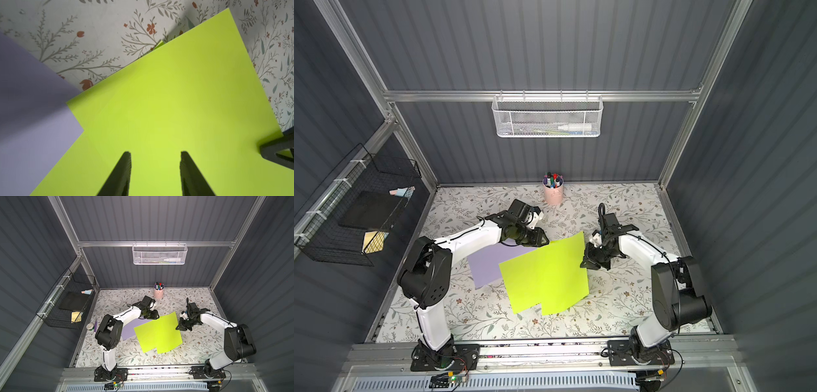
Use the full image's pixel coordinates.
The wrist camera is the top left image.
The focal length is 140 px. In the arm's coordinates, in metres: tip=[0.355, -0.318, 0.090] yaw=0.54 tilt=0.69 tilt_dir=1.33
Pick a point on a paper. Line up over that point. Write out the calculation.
Paper: at (170, 106)
Where the gripper would land: (124, 129)
Error right in the picture ≈ 0.046 m
Error up in the picture ≈ 0.022 m
Picture right, in the arm's axes = (cos(yaw), sin(yaw)) = (cos(0.54), sin(0.54)) = (0.858, 0.514)
Picture up, in the arm's axes = (-sin(yaw), cos(yaw)) = (-0.514, 0.858)
Move = error right × picture right + error up × picture up = 0.046 × (0.858, 0.514) + 0.022 × (-0.514, 0.858) = (0.028, 0.043) m
Target = tip + move = (0.355, -0.318) + (0.028, 0.043) = (0.383, -0.275) m
Distance to move = √(0.028² + 0.043²) = 0.051 m
Lined up already (within 0.02 m)? 0.051 ≥ 0.02, so no
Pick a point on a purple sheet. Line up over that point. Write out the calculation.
Purple sheet: at (8, 116)
Where the gripper would land: (124, 129)
Error right in the picture ≈ -0.094 m
Error up in the picture ≈ 0.022 m
Picture right, in the arm's axes = (cos(yaw), sin(yaw)) = (cos(0.54), sin(0.54)) = (0.858, 0.514)
Picture up, in the arm's axes = (-sin(yaw), cos(yaw)) = (-0.514, 0.858)
Move = error right × picture right + error up × picture up = -0.094 × (0.858, 0.514) + 0.022 × (-0.514, 0.858) = (-0.092, -0.029) m
Target = tip + move = (0.355, -0.318) + (-0.092, -0.029) = (0.263, -0.347) m
Distance to move = √((-0.092)² + (-0.029)²) = 0.096 m
Lined up already (within 0.02 m)? 0.096 ≥ 0.02, so no
